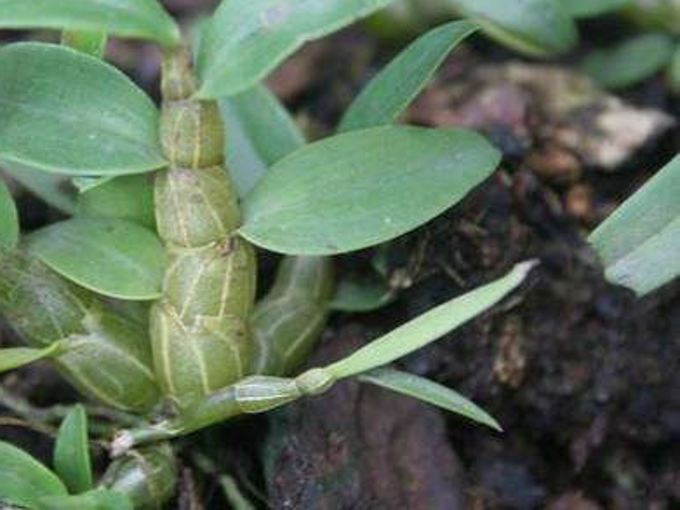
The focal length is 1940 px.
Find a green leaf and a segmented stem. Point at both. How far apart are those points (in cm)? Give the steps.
Green leaf: at (30, 4), depth ≈ 34.4 cm
Segmented stem: at (199, 251), depth ≈ 38.6 cm
Offset across the image ≈ 5.4 cm
Depth offset = 38.6 - 34.4 = 4.2 cm
Total distance = √(offset across the image² + depth offset²) = √(5.4² + 4.2²) = 6.8 cm
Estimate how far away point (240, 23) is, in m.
0.361
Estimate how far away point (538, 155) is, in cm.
46.6
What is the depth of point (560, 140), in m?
0.468
